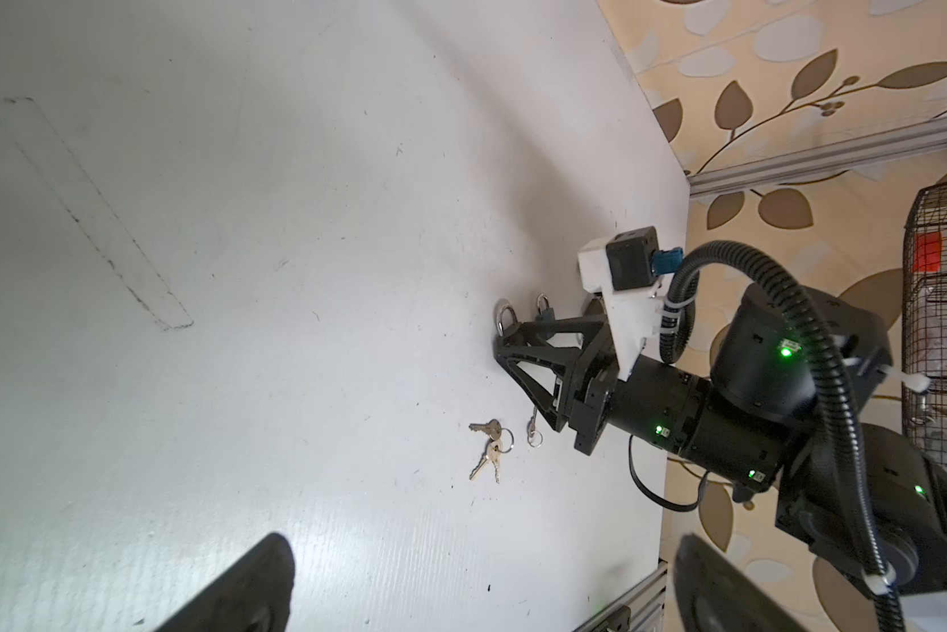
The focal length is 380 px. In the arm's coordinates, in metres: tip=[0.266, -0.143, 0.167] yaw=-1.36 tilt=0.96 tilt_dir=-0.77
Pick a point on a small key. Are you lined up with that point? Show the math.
Small key: at (492, 427)
Where the gripper would land if lowered vertically: (248, 450)
Offset right in the picture ~ 0.190 m
Offset up in the picture ~ -0.018 m (as if seen from straight overhead; perspective puts the point's pixel above the landing spot)
Picture right, in the arm's axes = (cos(yaw), sin(yaw)) = (cos(-1.36), sin(-1.36)) = (0.209, -0.978)
Picture up, in the arm's axes = (-sin(yaw), cos(yaw)) = (0.978, 0.209)
Move = offset right * picture right + offset up * picture up = 0.190 * (0.209, -0.978) + (-0.018) * (0.978, 0.209) = (0.022, -0.190) m
New position = tip + move = (0.266, -0.143) + (0.022, -0.190) = (0.288, -0.333) m
Distance to move = sqrt(0.022**2 + (-0.190)**2) = 0.191 m
Lined up (within 0.02 m)? 0.191 >= 0.02, so no
